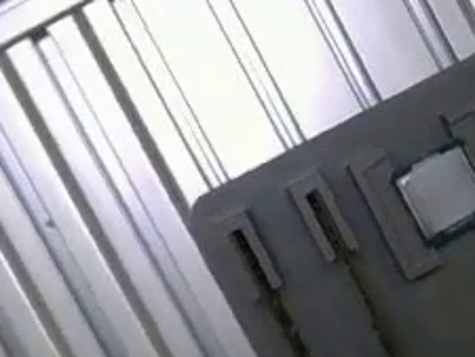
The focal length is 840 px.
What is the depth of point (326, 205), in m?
0.351
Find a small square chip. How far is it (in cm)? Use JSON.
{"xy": [448, 191], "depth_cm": 36.2}
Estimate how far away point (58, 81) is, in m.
0.377
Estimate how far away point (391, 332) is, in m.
0.375
